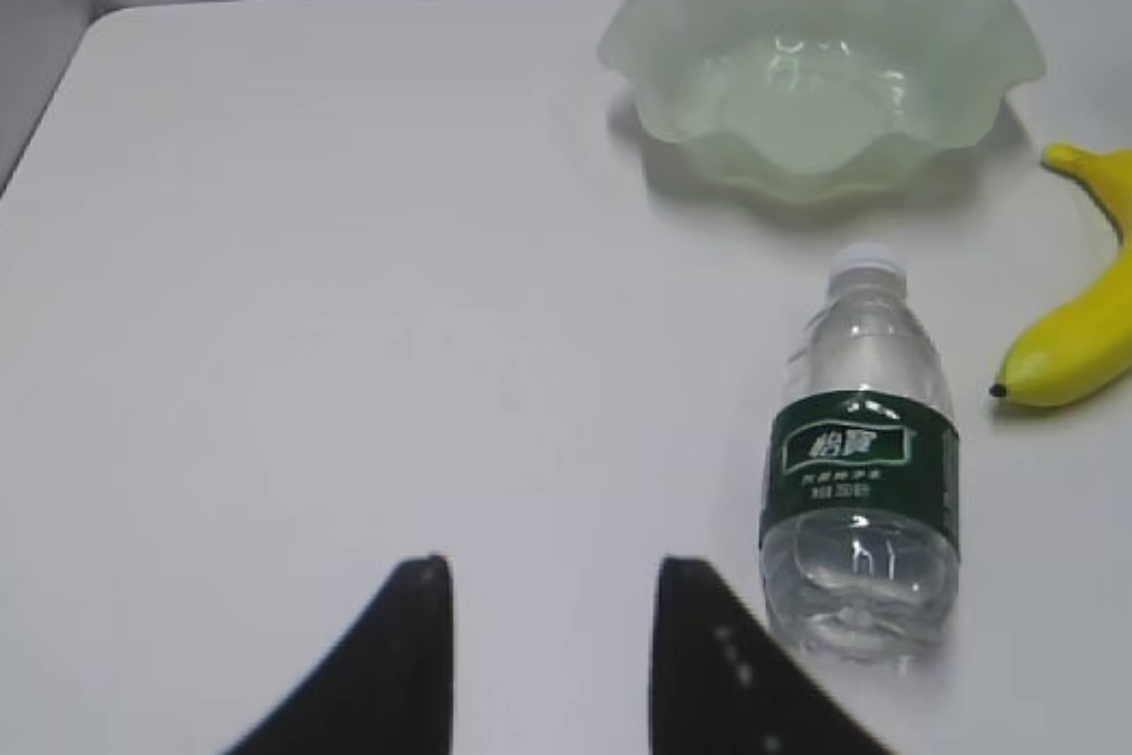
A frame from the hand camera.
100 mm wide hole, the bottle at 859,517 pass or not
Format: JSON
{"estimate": true}
